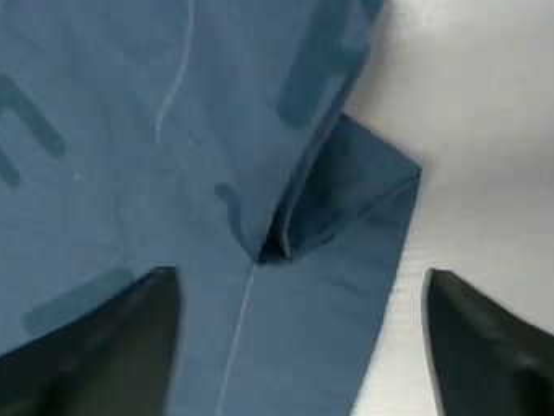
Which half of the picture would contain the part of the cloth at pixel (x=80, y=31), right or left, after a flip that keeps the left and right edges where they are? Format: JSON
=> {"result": "left"}
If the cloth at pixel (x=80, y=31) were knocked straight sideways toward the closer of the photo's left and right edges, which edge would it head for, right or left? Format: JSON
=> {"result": "left"}
